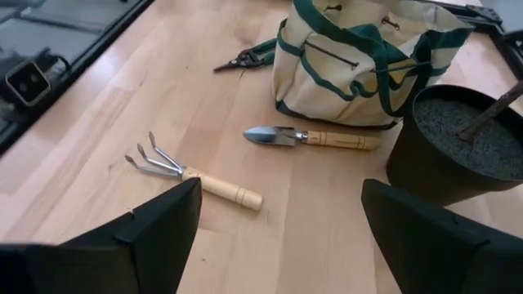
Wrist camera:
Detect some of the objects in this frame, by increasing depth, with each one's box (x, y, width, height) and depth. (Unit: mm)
1. black plant pot: [387, 85, 136, 121]; 261 mm
2. beige green tool bag: [273, 0, 199, 128]; 268 mm

